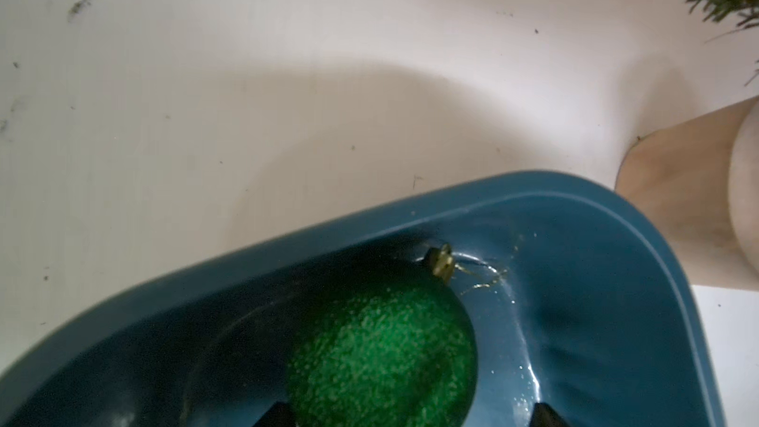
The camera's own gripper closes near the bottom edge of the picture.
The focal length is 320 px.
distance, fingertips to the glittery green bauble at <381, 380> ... 0.9 inches
